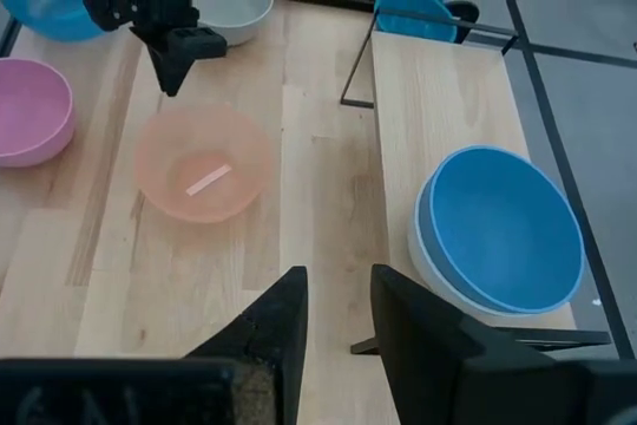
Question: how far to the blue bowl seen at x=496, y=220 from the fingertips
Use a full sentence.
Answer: The gap between the jaw tips and the blue bowl seen at x=496, y=220 is about 33.0 cm.

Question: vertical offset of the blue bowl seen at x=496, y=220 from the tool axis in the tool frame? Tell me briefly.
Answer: It's 8.3 cm down in the gripper's frame.

